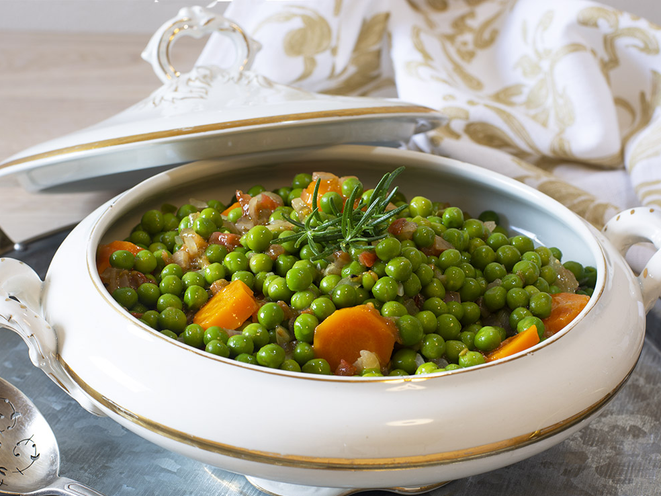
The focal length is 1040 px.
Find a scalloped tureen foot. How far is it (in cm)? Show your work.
Location: (328, 492)
Edge pixels: (248, 480), (447, 482)
Size in pixels = √((447 − 248)² + (482 − 480)²) = 199 px
Real size ≈ 7.7 cm
Depth = focal length × real size ÷ size in pixels = 1040 × 7.7 ÷ 199 = 40.2 cm
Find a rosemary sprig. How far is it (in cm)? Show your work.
Location: (346, 220)
Edge pixels: (285, 241), (395, 194)
Size in pixels = √((395 − 285)² + (241 − 194)²) = 120 px
Real size ≈ 4.9 cm
Depth = focal length × real size ÷ size in pixels = 1040 × 4.9 ÷ 120 = 42.5 cm
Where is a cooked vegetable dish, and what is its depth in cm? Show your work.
Location: (342, 281)
Edge pixels: (97, 265), (588, 293)
Size in pixels = √((588 − 97)² + (293 − 265)²) = 492 px
Real size ≈ 20.3 cm
Depth = focal length × real size ÷ size in pixels = 1040 × 20.3 ÷ 492 = 42.9 cm
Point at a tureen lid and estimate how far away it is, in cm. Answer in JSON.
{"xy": [207, 119], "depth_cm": 44.5}
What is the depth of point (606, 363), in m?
0.373
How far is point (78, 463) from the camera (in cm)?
41.9
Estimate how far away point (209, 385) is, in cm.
35.3
